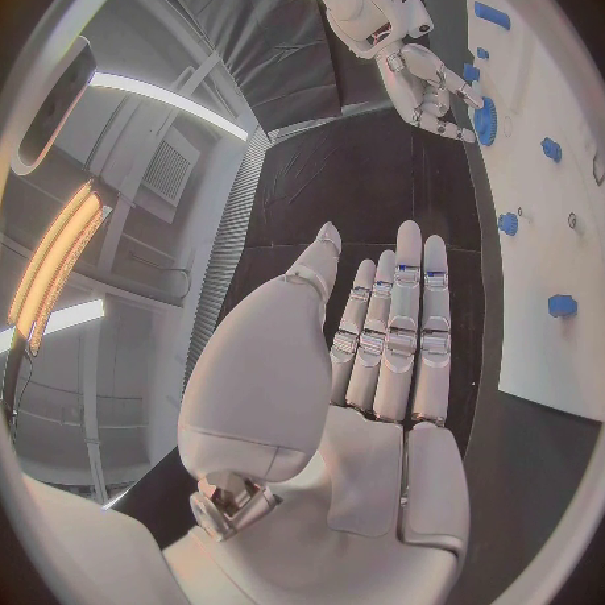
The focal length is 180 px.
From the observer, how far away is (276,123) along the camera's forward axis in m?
1.144

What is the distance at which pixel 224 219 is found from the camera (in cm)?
146.6

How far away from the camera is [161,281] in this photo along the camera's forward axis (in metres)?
1.615

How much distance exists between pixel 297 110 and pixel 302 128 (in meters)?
0.143

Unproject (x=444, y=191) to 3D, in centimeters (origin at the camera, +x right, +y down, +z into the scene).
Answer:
(63.3, -39.9, 58.5)

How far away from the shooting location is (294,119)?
3.597ft

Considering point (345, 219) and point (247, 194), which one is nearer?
point (345, 219)

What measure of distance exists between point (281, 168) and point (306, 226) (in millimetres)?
533

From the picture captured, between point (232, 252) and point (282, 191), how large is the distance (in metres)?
0.522

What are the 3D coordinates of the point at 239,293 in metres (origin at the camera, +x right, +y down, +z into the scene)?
(-0.421, -0.049, 1.145)

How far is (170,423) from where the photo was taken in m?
1.302

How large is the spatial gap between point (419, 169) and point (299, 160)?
0.772 m

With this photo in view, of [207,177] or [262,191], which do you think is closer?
[262,191]

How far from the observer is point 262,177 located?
126.8 centimetres

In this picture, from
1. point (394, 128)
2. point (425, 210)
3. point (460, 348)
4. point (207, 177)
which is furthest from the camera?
point (207, 177)

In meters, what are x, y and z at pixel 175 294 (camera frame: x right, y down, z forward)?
(-1.320, -0.066, 1.599)

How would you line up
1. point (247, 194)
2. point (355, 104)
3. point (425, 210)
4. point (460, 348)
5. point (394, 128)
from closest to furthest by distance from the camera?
point (460, 348), point (425, 210), point (394, 128), point (355, 104), point (247, 194)

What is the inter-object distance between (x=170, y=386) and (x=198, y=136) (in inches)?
90.45

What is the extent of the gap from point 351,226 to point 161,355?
1943 mm

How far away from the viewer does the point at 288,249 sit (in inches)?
39.02

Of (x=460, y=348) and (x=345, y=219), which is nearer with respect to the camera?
(x=460, y=348)

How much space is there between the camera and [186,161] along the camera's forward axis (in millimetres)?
1590

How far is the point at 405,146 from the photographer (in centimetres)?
71.5
